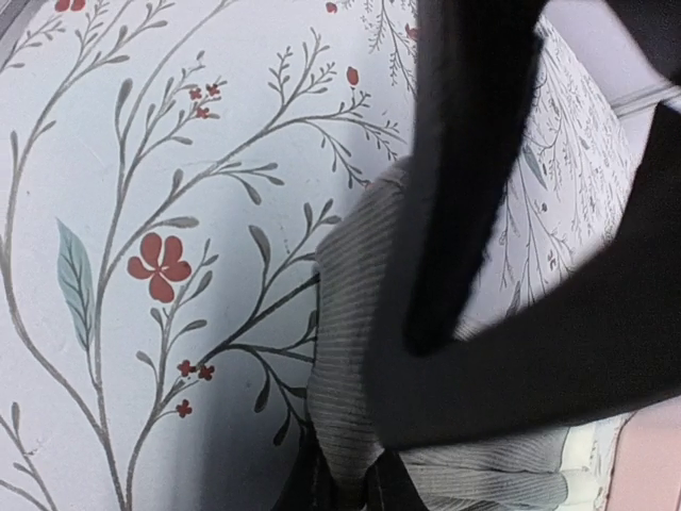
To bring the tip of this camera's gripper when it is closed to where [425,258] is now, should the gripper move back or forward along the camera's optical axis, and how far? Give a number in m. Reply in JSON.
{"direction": "back", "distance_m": 0.048}

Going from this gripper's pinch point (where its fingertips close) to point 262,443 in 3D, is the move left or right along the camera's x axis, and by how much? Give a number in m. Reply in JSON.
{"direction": "left", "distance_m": 0.023}

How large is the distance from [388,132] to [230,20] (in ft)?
0.23

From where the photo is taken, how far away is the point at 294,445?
0.09m

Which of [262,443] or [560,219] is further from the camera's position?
[560,219]

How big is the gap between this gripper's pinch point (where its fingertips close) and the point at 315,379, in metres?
0.02

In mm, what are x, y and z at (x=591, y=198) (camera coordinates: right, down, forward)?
(220, -48, 267)

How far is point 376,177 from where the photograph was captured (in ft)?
0.41

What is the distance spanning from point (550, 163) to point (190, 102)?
9.08 inches

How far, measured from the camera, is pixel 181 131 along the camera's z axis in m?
0.09

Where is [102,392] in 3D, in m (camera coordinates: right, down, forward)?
(-0.056, 0.033, 0.068)

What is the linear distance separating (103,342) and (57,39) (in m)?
0.09

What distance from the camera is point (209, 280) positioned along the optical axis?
0.09 m

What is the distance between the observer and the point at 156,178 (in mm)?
84

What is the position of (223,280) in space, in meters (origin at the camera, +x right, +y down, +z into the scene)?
(-0.031, 0.007, 0.090)

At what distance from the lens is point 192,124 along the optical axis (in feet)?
0.30

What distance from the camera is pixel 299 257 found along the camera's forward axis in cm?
10.3

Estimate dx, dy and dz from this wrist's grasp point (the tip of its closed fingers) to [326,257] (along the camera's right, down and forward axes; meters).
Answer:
(-0.006, -0.051, 0.007)

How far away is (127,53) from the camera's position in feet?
0.27

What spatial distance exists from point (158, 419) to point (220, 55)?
0.11 metres

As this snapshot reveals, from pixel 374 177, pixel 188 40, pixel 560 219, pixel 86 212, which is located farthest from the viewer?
pixel 560 219

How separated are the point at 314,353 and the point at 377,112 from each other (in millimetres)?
90

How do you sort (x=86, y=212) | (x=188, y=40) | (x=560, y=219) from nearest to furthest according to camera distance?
(x=86, y=212), (x=188, y=40), (x=560, y=219)

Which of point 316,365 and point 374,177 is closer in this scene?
point 316,365

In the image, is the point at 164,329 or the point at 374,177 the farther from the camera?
the point at 374,177

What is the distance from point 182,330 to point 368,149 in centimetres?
8.6

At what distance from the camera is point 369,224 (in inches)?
3.33
